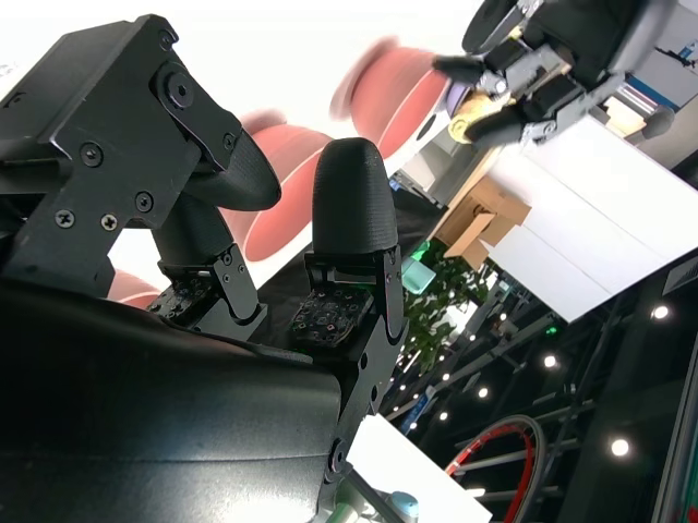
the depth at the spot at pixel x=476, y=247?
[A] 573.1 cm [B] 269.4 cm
B
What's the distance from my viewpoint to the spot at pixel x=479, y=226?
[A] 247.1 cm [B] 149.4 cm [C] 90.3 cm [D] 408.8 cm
A
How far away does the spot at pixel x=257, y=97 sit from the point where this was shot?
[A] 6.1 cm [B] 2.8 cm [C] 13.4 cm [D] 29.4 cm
D
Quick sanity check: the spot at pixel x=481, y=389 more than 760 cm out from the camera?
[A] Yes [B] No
B
